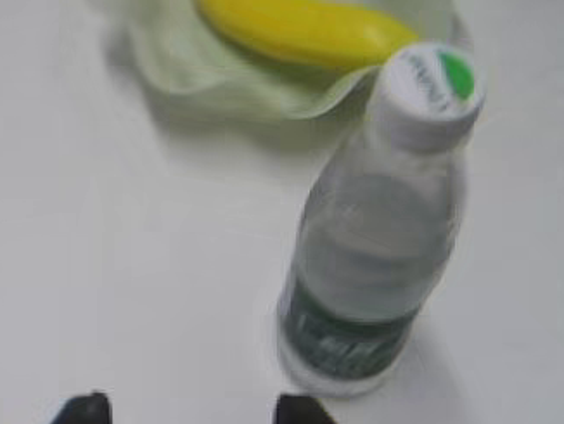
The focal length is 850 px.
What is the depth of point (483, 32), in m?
0.504
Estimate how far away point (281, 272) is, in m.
0.414
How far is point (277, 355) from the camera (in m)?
0.389
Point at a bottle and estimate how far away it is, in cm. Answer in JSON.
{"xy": [383, 208], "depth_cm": 27.4}
